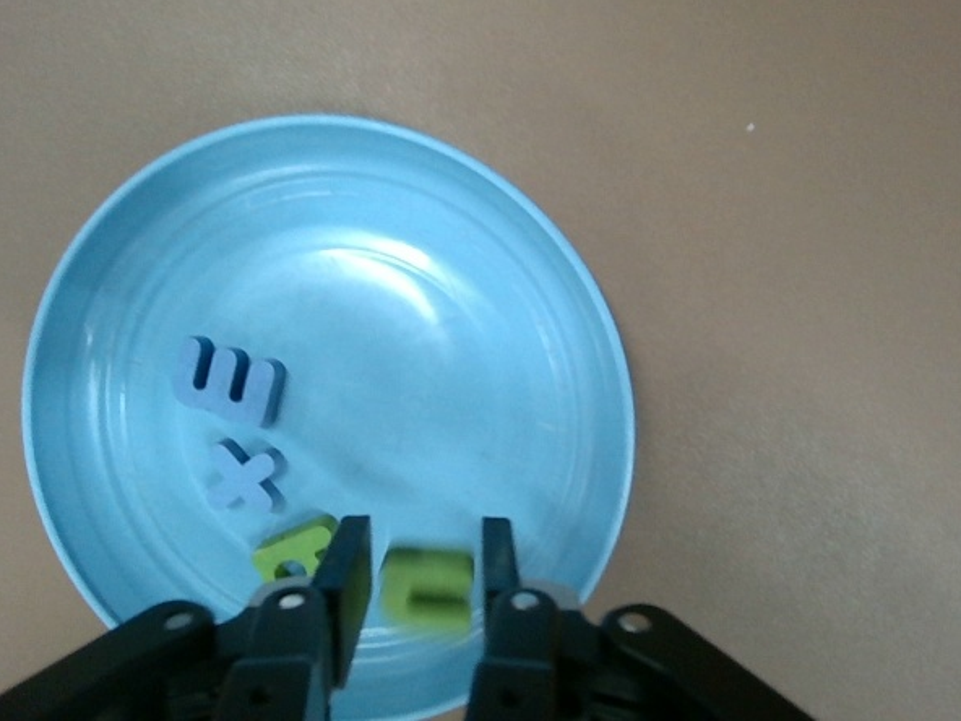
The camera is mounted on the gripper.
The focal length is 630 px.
Find: distance between gripper tips and the green letter at pixel <429, 587>. I need it in mm. Return JSON. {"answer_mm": 7}
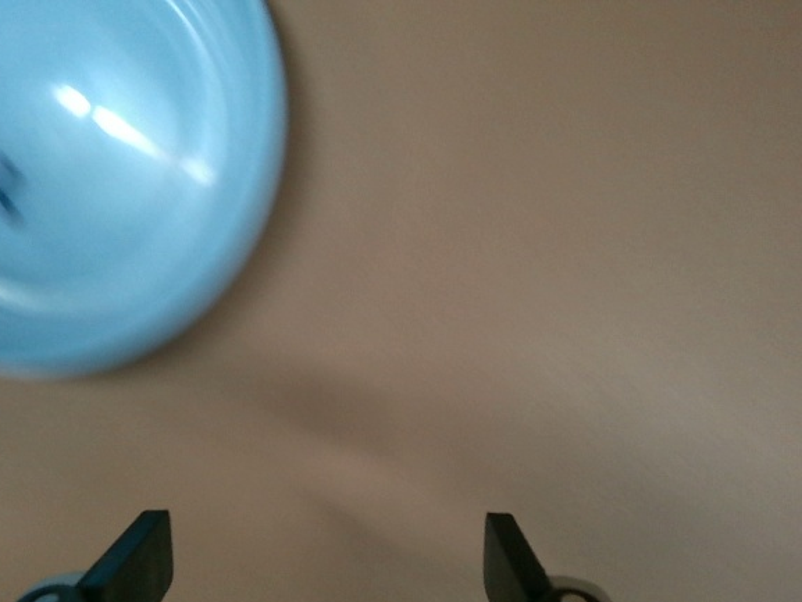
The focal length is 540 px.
Find: distance between gripper tips and the blue plate at pixel <120, 207>. I need it in mm. Return JSON. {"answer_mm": 155}
